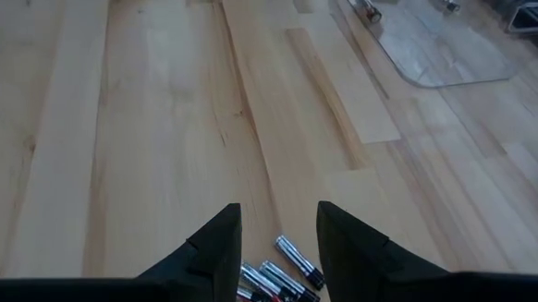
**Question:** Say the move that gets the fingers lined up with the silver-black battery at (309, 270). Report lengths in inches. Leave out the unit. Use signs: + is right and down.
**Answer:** +1.3, +3.2

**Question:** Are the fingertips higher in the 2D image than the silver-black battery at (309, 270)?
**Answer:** yes

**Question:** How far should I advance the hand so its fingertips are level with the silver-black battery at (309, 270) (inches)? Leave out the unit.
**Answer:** 2.7

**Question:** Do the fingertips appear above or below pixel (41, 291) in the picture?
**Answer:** above

